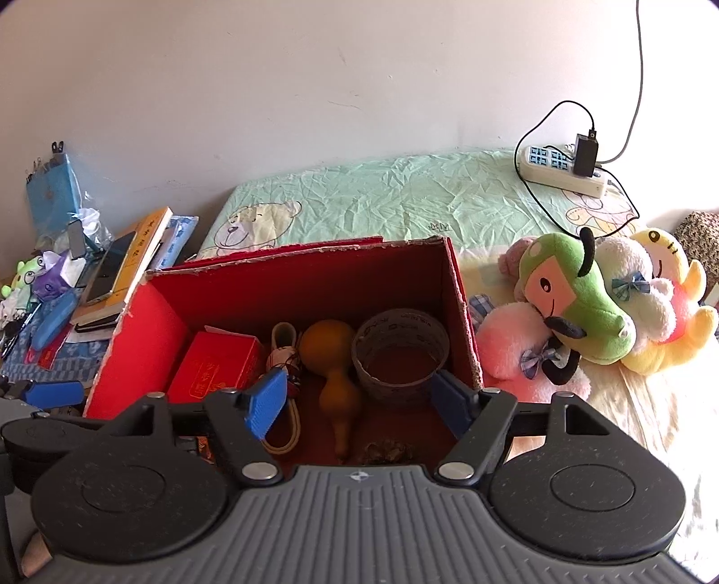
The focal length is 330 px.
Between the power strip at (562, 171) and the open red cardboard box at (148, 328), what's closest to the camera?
I'd say the open red cardboard box.
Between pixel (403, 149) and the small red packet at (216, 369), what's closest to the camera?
I'd say the small red packet at (216, 369).
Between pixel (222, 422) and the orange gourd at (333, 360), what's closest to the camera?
I'd say pixel (222, 422).
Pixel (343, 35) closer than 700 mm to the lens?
Yes.
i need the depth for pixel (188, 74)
Roughly 43.7 cm.
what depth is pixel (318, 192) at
53.9 cm.
